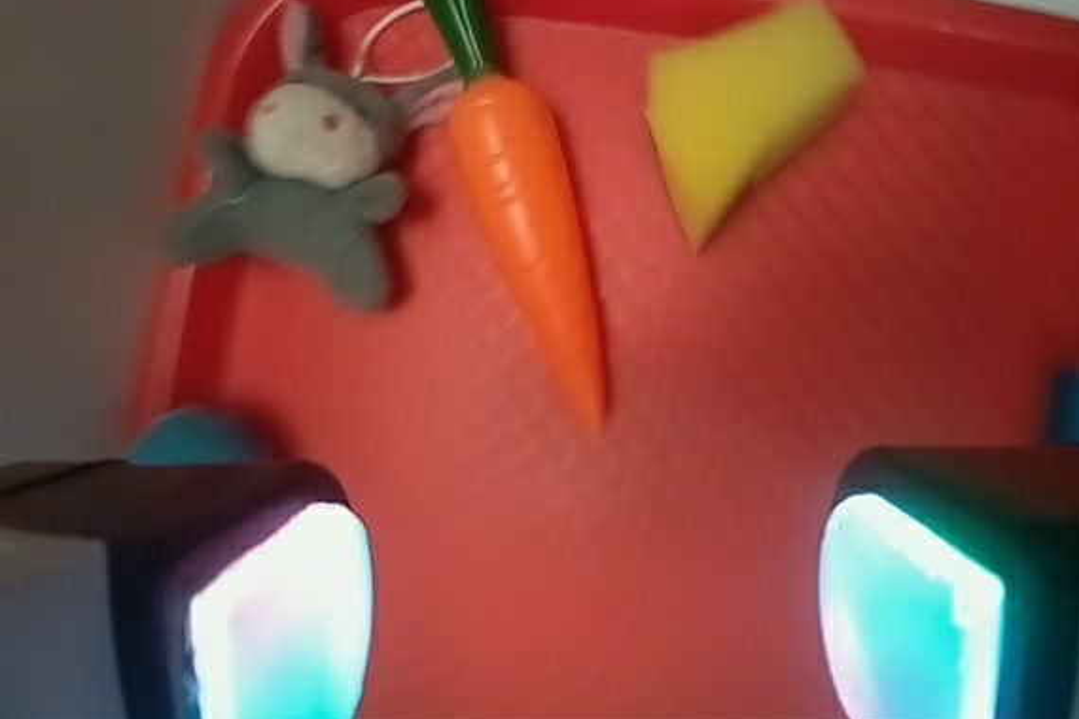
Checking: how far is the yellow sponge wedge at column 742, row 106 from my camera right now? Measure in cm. 14.9 cm
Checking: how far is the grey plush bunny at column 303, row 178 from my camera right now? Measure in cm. 16.3 cm
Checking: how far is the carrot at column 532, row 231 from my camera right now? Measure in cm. 16.5 cm
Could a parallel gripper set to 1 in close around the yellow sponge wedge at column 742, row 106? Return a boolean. False
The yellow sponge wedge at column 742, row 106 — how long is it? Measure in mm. 57 mm
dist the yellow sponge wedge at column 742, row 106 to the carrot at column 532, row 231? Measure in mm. 61 mm
